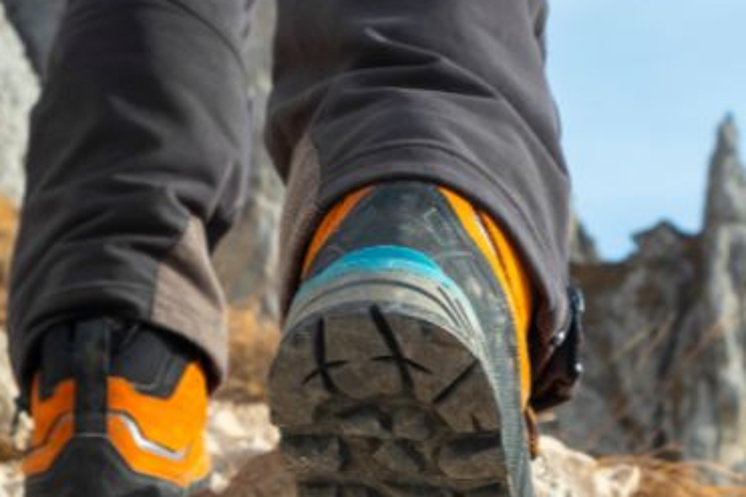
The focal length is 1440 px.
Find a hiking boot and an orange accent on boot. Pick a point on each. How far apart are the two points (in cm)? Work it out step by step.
Hiking boot: pixel (415, 469), depth: about 63.2 cm
Orange accent on boot: pixel (503, 274), depth: about 67.4 cm
Gap in the image plane: about 9.7 cm
Depth gap = 67.4 - 63.2 = 4.2 cm
Straight-line distance = sqrt(gap in the image plane^2 + depth gap^2) = sqrt(9.7^2 + 4.2^2) = 10.6 cm
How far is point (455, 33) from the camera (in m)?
0.725
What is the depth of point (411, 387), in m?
0.607
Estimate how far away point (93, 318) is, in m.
0.944
